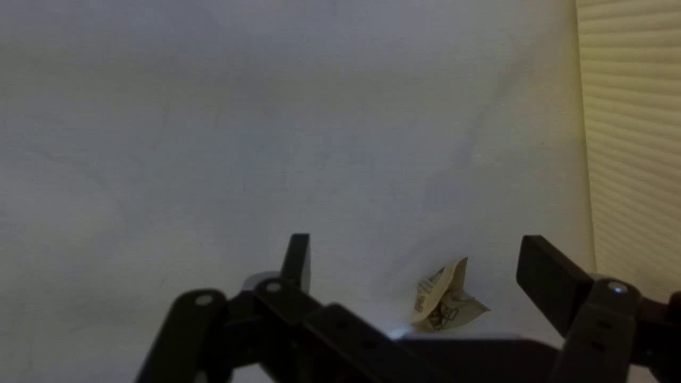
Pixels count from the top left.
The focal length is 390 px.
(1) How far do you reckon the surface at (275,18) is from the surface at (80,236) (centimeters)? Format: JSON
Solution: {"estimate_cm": 13.6}
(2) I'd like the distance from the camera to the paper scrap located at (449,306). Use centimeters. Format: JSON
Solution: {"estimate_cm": 21.2}
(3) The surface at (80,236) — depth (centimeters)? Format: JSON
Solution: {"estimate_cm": 18.4}
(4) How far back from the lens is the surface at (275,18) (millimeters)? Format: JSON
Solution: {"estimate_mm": 172}
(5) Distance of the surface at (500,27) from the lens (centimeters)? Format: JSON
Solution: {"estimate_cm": 19.1}
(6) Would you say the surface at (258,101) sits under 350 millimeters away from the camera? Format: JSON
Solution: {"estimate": true}
